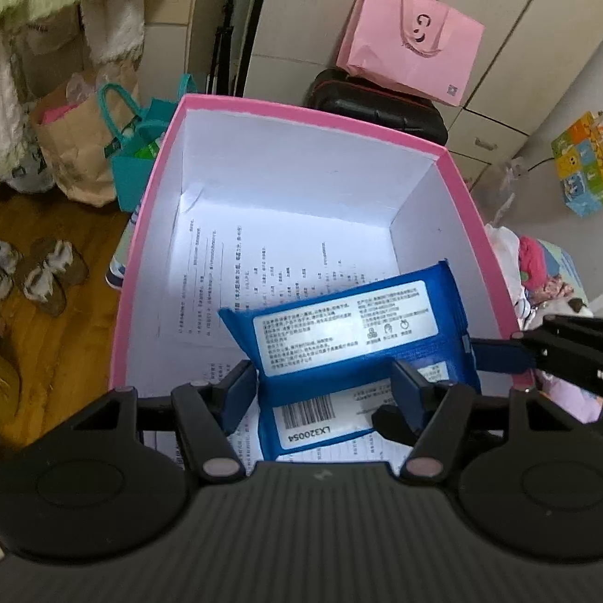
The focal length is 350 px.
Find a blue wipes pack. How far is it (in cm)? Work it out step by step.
Location: (320, 355)
Opposite edges: (336, 293), (372, 427)
Apparent size = sqrt((372 - 336)^2 + (427 - 293)^2) = 139 px
Physical size ≈ 6.5 cm
Depth = focal length * physical size / apparent size = 350 * 6.5 / 139 = 16.4 cm
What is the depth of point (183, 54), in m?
0.79
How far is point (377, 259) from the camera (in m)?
0.30
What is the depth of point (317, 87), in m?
0.73
